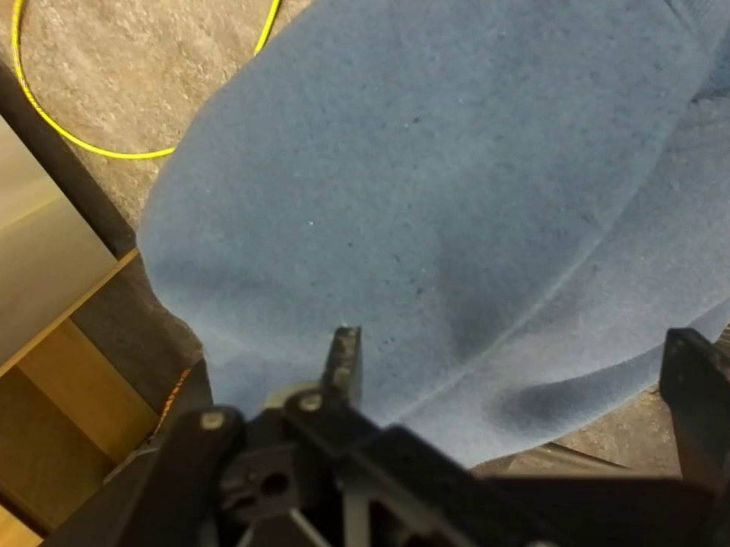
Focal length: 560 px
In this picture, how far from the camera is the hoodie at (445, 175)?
174 mm
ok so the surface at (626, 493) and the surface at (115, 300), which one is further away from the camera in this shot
the surface at (115, 300)
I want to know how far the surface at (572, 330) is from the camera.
205 mm
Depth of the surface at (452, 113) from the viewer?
170 mm
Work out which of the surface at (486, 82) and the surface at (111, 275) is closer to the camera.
the surface at (486, 82)
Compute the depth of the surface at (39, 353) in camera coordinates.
1658 mm
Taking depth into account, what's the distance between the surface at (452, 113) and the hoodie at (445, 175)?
19 mm
